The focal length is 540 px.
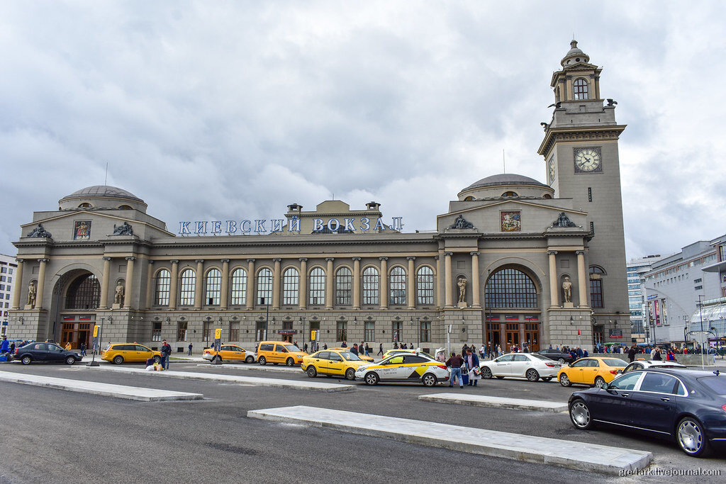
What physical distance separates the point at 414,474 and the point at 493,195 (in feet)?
193

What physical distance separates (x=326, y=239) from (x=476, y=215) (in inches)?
647

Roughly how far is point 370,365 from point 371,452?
53.0 feet

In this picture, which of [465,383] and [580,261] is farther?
[580,261]

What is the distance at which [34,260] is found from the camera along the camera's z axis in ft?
205

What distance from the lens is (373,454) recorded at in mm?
10062

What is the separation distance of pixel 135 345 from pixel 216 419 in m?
30.9

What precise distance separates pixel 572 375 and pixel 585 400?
1412 cm

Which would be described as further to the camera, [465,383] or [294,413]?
[465,383]

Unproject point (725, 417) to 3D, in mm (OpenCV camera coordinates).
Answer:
(6462, 3133, 9672)

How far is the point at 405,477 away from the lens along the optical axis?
28.1 ft

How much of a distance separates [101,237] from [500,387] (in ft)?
172

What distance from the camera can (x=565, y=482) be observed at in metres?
8.39

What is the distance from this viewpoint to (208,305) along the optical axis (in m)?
61.6

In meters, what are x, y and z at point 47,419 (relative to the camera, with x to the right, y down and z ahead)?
(-7.81, 4.40, 13.41)

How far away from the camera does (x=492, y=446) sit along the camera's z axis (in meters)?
10.2

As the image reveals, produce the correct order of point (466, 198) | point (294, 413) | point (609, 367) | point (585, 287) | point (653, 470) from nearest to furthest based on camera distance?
point (653, 470), point (294, 413), point (609, 367), point (585, 287), point (466, 198)

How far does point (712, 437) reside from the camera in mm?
9766

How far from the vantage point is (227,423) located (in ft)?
43.6

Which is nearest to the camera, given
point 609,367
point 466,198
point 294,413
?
point 294,413

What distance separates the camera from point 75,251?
62312 millimetres

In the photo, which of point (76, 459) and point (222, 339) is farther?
point (222, 339)

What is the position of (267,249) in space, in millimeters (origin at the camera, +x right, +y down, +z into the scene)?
(-10816, 804, 61562)
